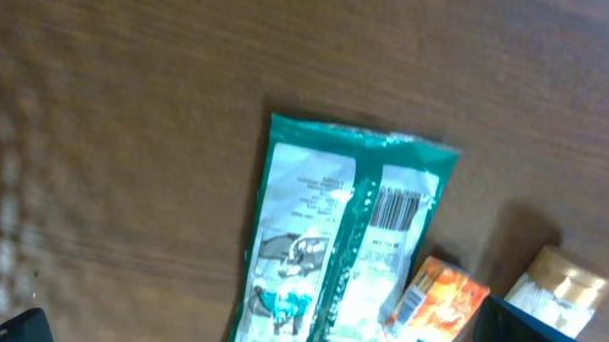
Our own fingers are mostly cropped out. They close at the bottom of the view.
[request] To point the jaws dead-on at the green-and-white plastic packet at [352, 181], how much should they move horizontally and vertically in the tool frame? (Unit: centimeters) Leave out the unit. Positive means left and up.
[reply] -6.9, -4.6
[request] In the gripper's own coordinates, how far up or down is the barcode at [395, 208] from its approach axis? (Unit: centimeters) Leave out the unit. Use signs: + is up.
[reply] -6.8
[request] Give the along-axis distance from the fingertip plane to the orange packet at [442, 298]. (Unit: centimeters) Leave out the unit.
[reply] 16.1
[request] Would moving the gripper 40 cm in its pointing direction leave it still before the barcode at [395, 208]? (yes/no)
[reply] no
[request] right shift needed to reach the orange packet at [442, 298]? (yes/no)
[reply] yes
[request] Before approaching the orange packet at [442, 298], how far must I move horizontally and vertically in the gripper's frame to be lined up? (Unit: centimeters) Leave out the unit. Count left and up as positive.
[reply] -14.1, -13.2
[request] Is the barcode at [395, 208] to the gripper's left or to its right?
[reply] right
